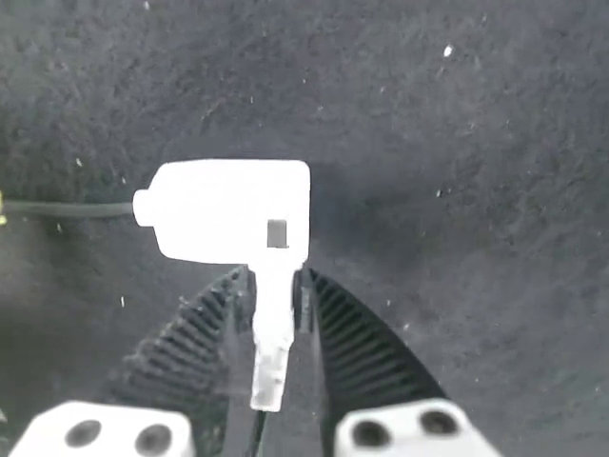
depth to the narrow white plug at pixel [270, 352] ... 127 mm.
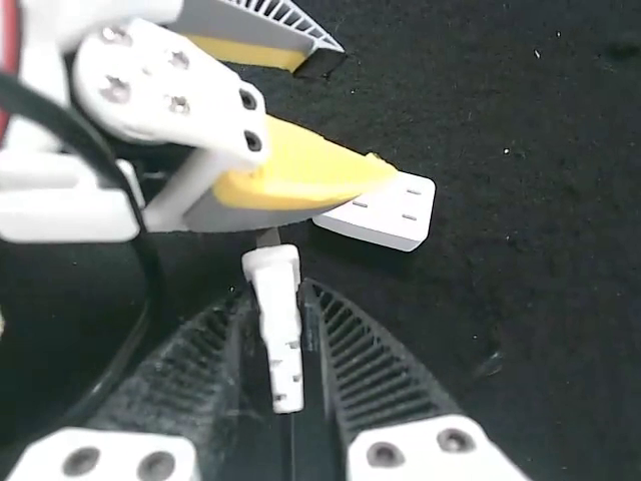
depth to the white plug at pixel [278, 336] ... 122 mm.
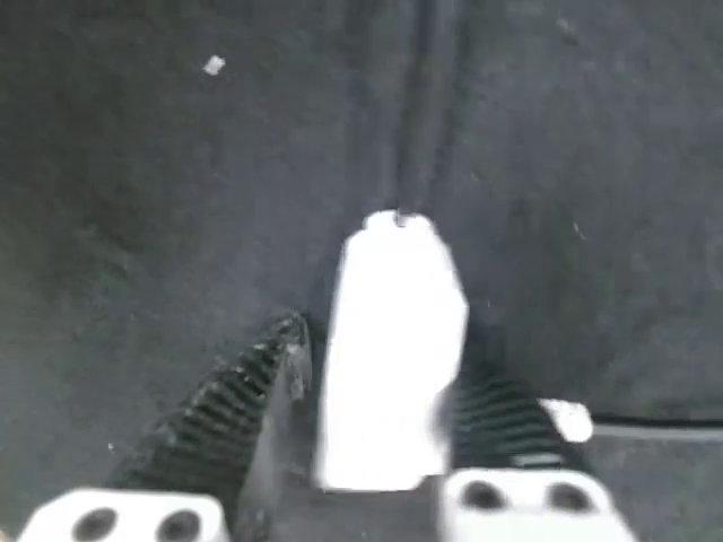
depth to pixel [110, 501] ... 74 mm.
